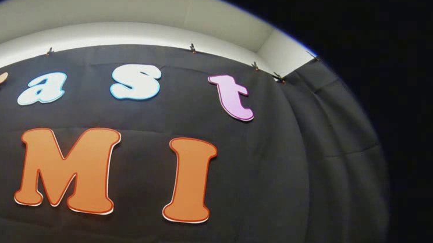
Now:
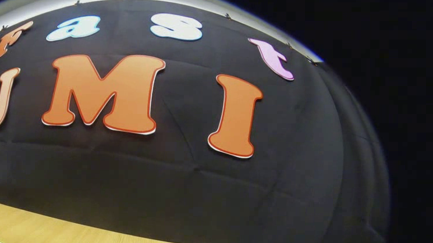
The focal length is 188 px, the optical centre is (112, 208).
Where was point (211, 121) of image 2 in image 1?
[165, 191]
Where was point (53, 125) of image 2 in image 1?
[24, 205]
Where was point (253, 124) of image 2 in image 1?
[207, 186]
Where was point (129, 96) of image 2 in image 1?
[88, 176]
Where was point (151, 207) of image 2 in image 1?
out of view
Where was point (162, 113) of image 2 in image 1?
[119, 190]
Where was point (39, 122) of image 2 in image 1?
[13, 201]
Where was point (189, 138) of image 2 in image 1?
[144, 212]
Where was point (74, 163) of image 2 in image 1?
[46, 238]
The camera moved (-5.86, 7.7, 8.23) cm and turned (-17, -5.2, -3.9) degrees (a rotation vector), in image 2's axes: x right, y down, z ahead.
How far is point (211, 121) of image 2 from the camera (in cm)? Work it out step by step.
In image 1: (165, 191)
Lens distortion: too large to triangulate
Depth ≈ 42.3 cm
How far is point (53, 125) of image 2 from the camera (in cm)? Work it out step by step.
In image 1: (24, 205)
Lens distortion: too large to triangulate
Depth ≈ 53.1 cm
